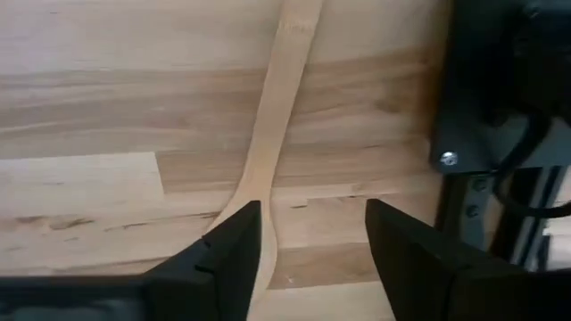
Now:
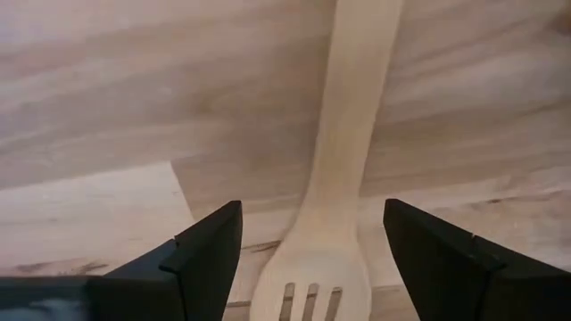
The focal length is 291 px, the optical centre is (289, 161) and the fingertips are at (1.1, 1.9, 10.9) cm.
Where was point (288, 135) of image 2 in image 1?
[230, 144]
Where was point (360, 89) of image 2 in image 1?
[275, 123]
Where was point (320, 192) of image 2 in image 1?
[248, 182]
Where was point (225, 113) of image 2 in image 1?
[194, 126]
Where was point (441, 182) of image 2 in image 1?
[320, 182]
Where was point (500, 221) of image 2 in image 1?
[355, 209]
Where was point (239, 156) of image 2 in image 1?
[199, 153]
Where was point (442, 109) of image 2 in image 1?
[320, 140]
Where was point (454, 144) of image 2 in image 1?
[328, 160]
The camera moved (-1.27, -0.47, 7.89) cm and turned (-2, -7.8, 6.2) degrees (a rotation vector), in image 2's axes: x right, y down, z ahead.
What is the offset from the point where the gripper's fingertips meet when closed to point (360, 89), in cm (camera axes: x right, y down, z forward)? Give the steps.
In image 1: (275, 123)
Lens distortion: small
Without the rotation = (275, 123) rotated by (2, 7.8, -6.2) degrees = (310, 112)
Shift in x = 310 - 360 = -50 px
Pixels from centre = 310 - 289 = 21 px
Depth = (focal length * move right - pixels from centre * move ahead) / shift = (291 * (-1.27) - 21 * 7.89) / (-50) = (-369.57 - 165.69) / (-50) = -535.26 / (-50) = 10.7 cm
Right of the camera = (x - centre x) * depth / focal length = (360 - 289) * 10.7 / 291 = 2.6 cm
Down from the camera = (y - centre y) * depth / focal length = (89 - 161) * 10.7 / 291 = -2.6 cm
Offset = (right, down, depth) - fingertips = (2.6, -2.6, 10.7) - (1.1, 1.9, 10.9) = (1.5, -4.5, -0.2) cm
Between the fingers? no
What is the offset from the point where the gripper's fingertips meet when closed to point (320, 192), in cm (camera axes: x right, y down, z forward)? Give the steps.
In image 1: (248, 182)
Lens distortion: small
Without the rotation = (248, 182) rotated by (2, 7.8, -6.2) degrees = (290, 174)
Shift in x = 290 - 320 = -30 px
Pixels from centre = 290 - 289 = 1 px
Depth = (focal length * move right - pixels from centre * move ahead) / shift = (291 * (-1.27) - 1 * 7.89) / (-30) = (-369.57 - 7.89) / (-30) = -377.46 / (-30) = 12.6 cm
Right of the camera = (x - centre x) * depth / focal length = (320 - 289) * 12.6 / 291 = 1.3 cm
Down from the camera = (y - centre y) * depth / focal length = (192 - 161) * 12.6 / 291 = 1.3 cm
Offset = (right, down, depth) - fingertips = (1.3, 1.3, 12.6) - (1.1, 1.9, 10.9) = (0.2, -0.6, 1.7) cm
Between the fingers? no
